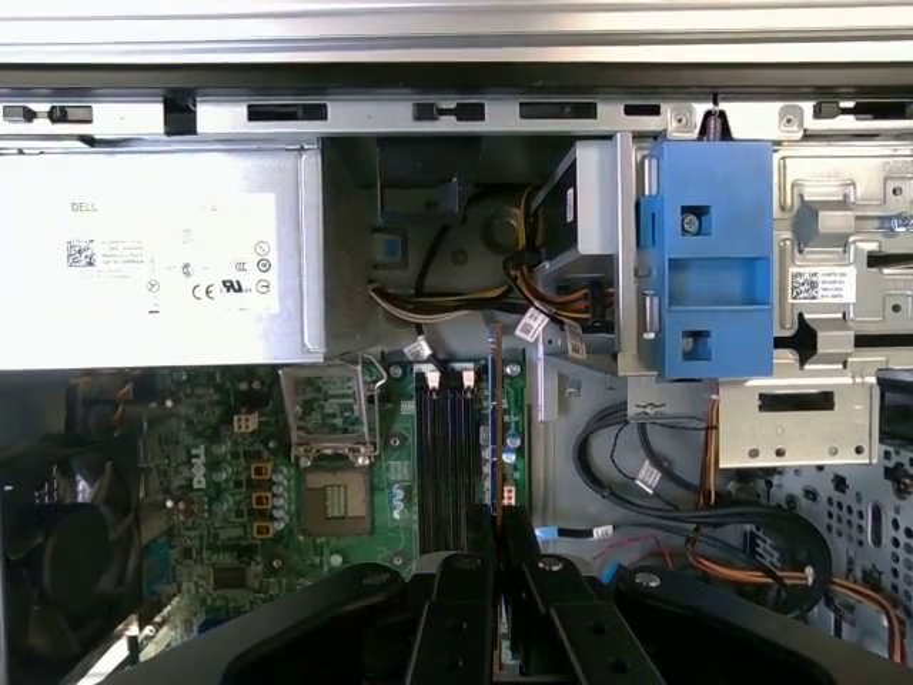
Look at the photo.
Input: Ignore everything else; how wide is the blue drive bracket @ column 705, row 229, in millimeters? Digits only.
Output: 45
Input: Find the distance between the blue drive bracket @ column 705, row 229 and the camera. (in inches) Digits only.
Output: 7.7
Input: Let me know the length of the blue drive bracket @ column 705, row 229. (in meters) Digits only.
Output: 0.081
